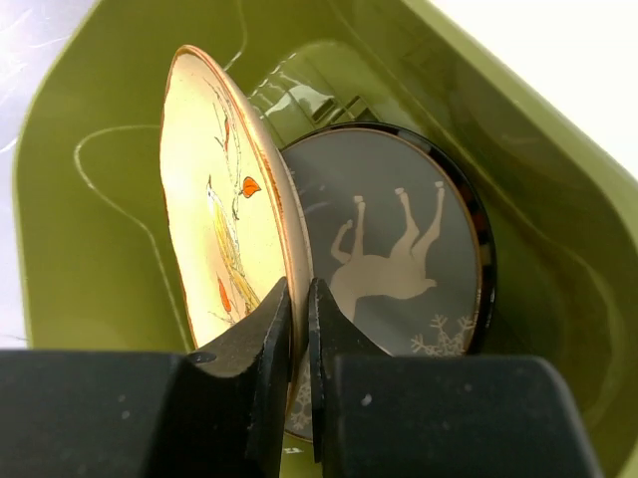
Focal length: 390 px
Can you tell me which is farther away, the spot at (305, 156) or the spot at (581, 365)? Answer: The spot at (305, 156)
Can you tell me which is farther away, the spot at (238, 195) or the spot at (156, 438)? Answer: The spot at (238, 195)
Where along the depth axis is the spot at (413, 122), counting from the camera? Answer: About 276 millimeters
Need depth of the spot at (505, 19) from the camera. Answer: About 292 millimeters
Work out how far the spot at (51, 204) is from the camera's viewpoint. Answer: About 290 millimeters
How far is the spot at (581, 365) to the spot at (413, 122)? Answer: About 181 millimeters
